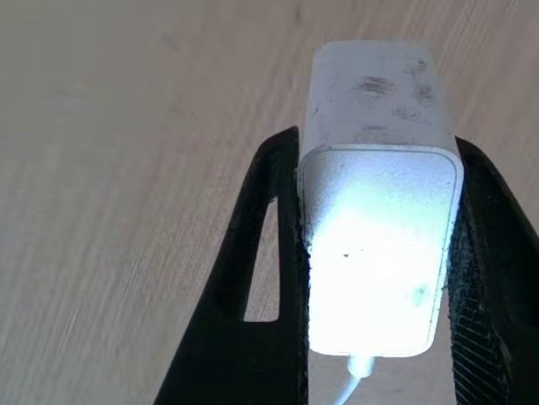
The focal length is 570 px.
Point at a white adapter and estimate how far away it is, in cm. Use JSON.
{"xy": [380, 162], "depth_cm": 9.8}
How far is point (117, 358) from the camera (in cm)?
22.0
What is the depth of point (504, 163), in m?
0.196
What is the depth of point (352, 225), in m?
0.105
